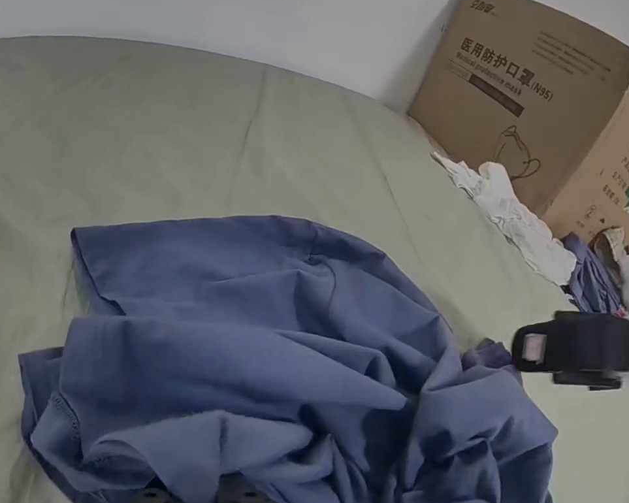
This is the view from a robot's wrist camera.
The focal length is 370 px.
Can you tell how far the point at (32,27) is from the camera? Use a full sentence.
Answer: In this image, the depth of the point at (32,27) is roughly 0.664 m.
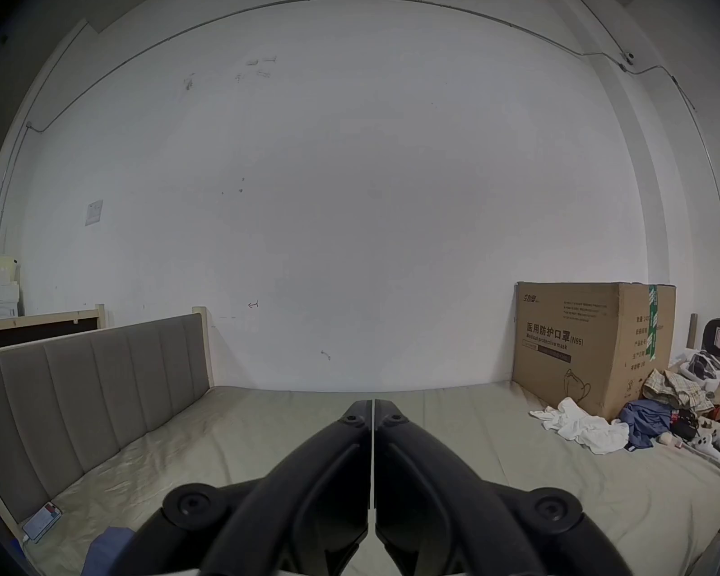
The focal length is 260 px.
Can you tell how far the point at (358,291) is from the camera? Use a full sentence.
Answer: In this image, the depth of the point at (358,291) is roughly 1.117 m.
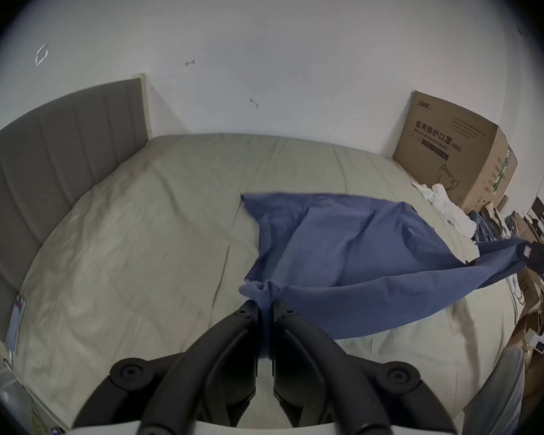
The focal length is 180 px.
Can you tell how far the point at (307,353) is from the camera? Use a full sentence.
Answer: In this image, the depth of the point at (307,353) is roughly 0.058 m.
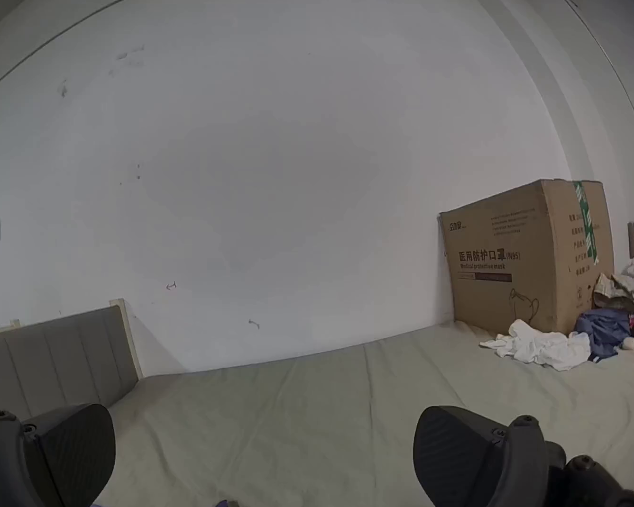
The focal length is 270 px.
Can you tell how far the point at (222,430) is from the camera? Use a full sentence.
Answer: In this image, the depth of the point at (222,430) is roughly 0.534 m.
